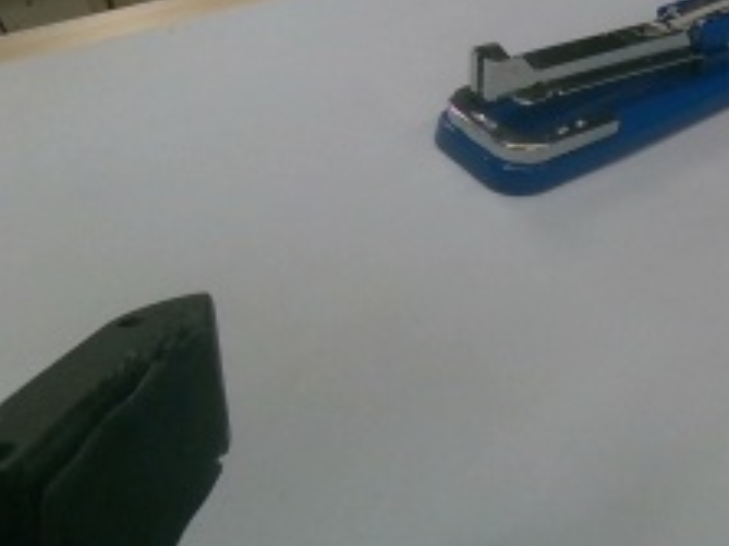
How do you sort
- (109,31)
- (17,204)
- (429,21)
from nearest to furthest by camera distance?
1. (17,204)
2. (429,21)
3. (109,31)

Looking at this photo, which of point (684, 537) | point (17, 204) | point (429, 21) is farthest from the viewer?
point (429, 21)

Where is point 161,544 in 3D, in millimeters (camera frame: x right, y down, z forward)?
(-21, 29, 80)

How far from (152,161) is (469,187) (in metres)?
0.119

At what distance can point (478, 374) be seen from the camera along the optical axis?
0.606 ft

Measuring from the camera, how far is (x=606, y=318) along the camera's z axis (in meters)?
0.194

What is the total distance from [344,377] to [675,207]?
4.98 inches

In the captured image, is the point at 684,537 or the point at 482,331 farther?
the point at 482,331

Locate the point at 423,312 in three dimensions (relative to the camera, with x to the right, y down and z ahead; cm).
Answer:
(1.8, 1.1, 20.5)

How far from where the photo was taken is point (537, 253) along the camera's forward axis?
21.8 cm

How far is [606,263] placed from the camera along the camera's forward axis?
0.211 meters

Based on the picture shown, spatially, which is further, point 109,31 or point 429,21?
point 109,31

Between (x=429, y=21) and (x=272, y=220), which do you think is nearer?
(x=272, y=220)

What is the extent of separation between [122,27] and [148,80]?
0.426 ft

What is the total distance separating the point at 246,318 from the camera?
21.1 cm

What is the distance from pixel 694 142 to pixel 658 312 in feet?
0.320

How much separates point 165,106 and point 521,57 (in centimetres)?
15.5

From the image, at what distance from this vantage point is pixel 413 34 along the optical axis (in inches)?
13.79

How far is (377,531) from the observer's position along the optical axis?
0.156m

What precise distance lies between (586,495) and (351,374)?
68mm

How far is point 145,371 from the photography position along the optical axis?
0.079 metres

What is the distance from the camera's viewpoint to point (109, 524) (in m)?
0.072

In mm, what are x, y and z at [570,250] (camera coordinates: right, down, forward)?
(65, -7, 218)
